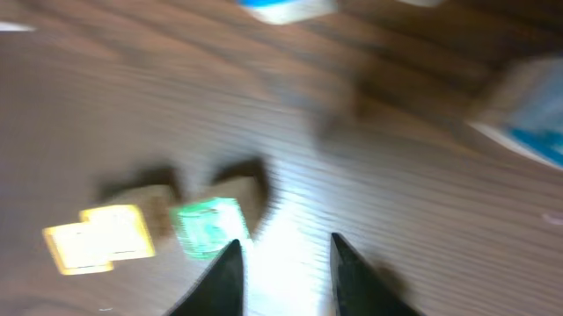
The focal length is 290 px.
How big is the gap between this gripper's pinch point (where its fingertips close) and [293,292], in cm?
8.3

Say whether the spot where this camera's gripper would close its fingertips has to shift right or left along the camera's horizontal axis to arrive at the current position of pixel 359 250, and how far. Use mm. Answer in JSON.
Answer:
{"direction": "right", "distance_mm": 42}

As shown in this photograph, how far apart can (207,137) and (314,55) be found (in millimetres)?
70

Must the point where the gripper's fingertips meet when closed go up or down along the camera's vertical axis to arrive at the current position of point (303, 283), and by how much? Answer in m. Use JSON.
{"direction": "down", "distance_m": 0.038}

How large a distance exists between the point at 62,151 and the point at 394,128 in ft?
0.647

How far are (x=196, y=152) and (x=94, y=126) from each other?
0.068m

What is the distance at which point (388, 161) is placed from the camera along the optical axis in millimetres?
135

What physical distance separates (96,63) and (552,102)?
20.4cm

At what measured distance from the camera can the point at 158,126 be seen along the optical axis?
15.9 cm

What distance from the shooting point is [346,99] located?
0.133 meters

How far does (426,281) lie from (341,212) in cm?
5.6

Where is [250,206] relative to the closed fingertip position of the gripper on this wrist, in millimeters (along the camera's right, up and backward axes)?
(-14, 10, -46)

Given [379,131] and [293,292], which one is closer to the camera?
[379,131]

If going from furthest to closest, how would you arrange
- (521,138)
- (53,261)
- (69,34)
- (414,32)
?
(53,261) > (69,34) > (414,32) > (521,138)

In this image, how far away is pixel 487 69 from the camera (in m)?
0.117

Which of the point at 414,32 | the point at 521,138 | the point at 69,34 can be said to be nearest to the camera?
the point at 521,138

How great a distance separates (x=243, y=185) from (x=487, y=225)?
0.117 meters

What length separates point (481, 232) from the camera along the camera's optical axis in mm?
133

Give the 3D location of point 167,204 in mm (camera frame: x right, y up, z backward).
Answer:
(-63, -27, -162)

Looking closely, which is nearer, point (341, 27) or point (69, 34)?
point (341, 27)

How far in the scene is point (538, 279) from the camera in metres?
0.132

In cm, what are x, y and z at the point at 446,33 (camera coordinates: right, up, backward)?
(7.0, 5.1, -11.7)

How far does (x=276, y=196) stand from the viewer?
0.501 feet

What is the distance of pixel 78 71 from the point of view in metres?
0.162

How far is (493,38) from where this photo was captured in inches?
4.48

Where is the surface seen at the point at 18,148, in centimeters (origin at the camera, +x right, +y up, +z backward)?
(-17.3, 0.5, -18.8)

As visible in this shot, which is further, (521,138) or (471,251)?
(471,251)
